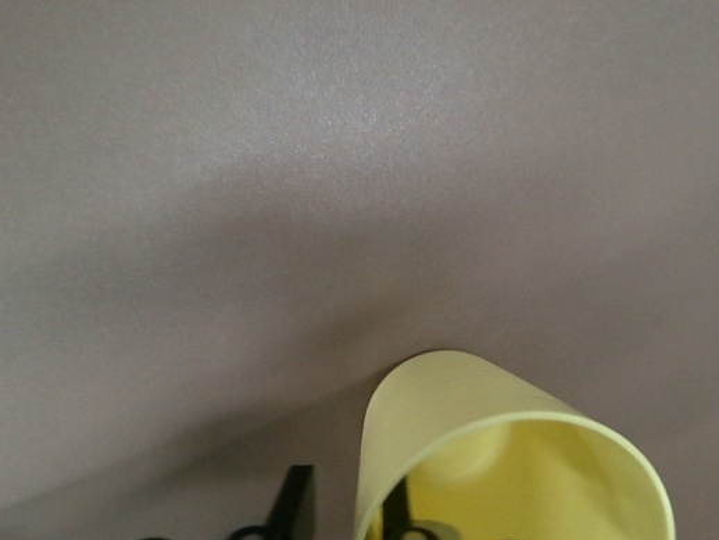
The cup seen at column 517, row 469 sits 18.7 cm from the camera.
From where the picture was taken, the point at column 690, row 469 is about 21.7 cm away.
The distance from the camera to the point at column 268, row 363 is 19.7 cm.
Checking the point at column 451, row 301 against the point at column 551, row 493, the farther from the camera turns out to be the point at column 451, row 301.
